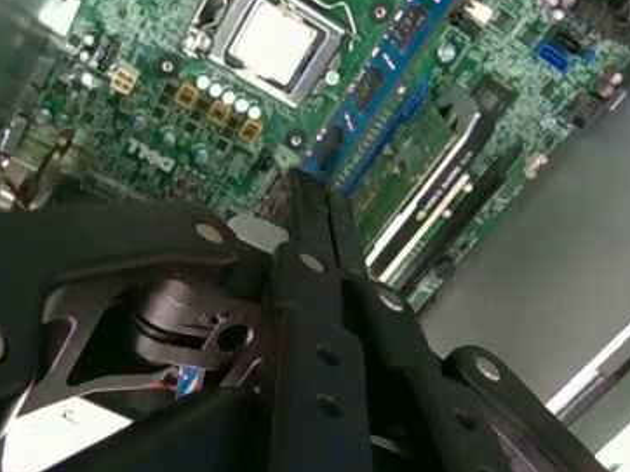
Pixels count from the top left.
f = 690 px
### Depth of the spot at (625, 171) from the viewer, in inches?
12.3

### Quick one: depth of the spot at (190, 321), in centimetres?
11.3

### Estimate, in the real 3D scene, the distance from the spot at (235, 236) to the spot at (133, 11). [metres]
0.243

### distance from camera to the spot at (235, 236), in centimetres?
12.1

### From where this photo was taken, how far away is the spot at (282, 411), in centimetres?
8.1

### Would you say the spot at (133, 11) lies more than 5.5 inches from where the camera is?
yep

